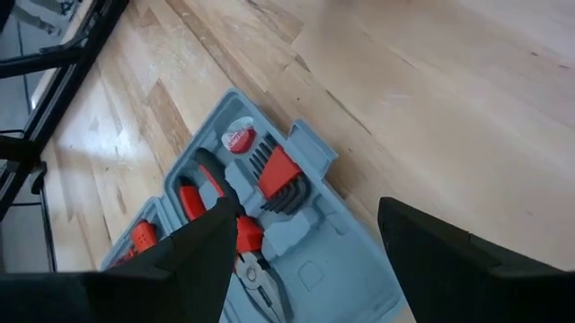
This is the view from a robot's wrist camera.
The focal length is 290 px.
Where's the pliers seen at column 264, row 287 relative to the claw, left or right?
Left

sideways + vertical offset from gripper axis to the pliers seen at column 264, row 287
Left: 2.5 cm, down: 9.3 cm

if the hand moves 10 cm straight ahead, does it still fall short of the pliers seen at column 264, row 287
No

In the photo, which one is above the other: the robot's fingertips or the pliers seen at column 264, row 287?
The robot's fingertips

